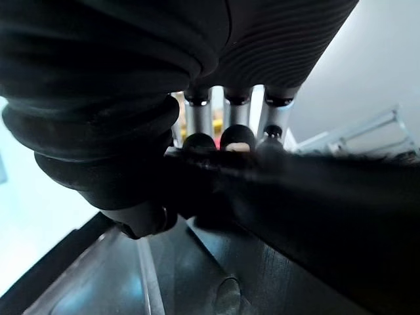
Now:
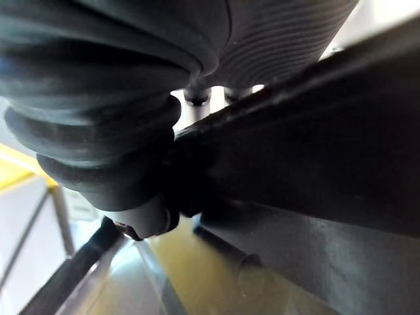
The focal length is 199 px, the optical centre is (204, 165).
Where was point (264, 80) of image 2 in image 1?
on the gripper
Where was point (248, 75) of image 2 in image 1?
on the gripper
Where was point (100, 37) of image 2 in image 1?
on the gripper
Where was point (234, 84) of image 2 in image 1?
on the gripper
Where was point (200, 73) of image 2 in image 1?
on the gripper
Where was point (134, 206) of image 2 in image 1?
on the gripper
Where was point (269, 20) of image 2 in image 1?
on the gripper
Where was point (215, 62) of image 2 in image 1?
on the gripper
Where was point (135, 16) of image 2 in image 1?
on the gripper
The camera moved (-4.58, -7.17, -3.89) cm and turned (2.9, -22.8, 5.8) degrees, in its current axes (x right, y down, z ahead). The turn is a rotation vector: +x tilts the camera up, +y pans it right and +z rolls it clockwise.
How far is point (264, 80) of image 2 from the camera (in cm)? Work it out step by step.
Match in image 1: it moves with the camera, so can't triangulate
Depth by eye ≈ 9.1 cm
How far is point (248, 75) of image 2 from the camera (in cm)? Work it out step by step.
Match in image 1: it moves with the camera, so can't triangulate
Depth by eye ≈ 8.7 cm
